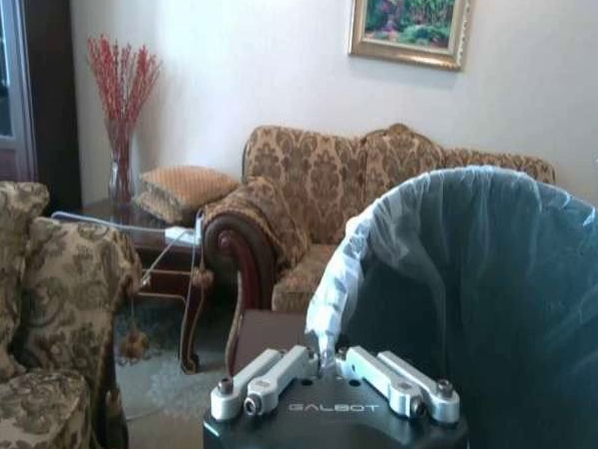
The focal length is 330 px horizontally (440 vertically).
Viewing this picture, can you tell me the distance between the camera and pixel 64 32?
2.097 m

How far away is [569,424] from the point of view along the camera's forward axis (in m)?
0.231

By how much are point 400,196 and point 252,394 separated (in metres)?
0.154

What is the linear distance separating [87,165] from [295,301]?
1779 mm

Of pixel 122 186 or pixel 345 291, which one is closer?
pixel 345 291

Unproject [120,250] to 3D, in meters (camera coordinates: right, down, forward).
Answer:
(-0.544, 0.059, 1.009)

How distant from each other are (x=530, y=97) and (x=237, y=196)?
2238mm

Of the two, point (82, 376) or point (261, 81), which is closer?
point (82, 376)

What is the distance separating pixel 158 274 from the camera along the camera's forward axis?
157.3 cm

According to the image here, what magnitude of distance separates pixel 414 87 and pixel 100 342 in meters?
2.216

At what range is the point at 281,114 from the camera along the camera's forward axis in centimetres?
231.0

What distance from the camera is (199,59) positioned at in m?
2.244

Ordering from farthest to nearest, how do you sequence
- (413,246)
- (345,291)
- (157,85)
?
1. (157,85)
2. (413,246)
3. (345,291)

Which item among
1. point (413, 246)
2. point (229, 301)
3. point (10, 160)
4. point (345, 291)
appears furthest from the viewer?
point (10, 160)

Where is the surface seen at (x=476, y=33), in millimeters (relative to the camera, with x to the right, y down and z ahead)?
(1271, -1022, 2303)

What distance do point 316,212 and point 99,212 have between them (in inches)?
50.24

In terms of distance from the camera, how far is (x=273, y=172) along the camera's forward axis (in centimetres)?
201.9

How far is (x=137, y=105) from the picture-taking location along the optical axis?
2.159 meters

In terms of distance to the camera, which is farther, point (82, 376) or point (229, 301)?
point (229, 301)

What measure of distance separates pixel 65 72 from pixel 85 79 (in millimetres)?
125

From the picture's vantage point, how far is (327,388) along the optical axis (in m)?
0.166

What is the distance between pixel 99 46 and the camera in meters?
1.999

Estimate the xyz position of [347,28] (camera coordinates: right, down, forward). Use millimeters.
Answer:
(338, -1015, 2262)
